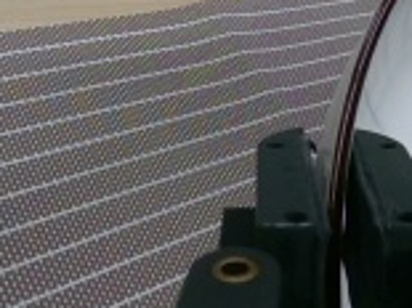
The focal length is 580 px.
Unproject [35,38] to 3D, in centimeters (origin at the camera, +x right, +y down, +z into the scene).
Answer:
(-7.2, -5.0, 25.8)

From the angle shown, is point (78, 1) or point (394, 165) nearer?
point (394, 165)

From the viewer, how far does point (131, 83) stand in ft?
0.845

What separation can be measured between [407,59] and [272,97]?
5.96 inches

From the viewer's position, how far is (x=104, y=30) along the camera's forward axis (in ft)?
0.892

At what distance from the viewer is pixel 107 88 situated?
252 mm

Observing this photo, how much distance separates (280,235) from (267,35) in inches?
9.41

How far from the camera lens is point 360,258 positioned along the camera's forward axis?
8.4 cm

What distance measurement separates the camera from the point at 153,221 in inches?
8.69

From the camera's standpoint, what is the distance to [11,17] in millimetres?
261

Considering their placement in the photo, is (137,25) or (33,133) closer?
(33,133)

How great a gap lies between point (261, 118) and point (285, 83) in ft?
0.096

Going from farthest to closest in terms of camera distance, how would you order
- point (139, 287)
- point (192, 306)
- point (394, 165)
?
point (139, 287) → point (394, 165) → point (192, 306)

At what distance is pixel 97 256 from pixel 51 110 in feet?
0.215

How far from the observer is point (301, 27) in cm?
31.7

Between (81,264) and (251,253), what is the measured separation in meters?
0.141

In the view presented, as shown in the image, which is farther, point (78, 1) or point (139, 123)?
point (78, 1)

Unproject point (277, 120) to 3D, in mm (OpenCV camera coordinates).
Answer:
(34, -16, 269)

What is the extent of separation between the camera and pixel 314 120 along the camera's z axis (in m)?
0.276

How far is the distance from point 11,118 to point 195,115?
0.242 ft

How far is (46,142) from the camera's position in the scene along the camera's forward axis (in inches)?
8.99

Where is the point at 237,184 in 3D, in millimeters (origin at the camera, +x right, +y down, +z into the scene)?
(14, 13, 241)

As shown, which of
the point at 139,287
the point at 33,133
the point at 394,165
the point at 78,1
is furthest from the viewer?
the point at 78,1
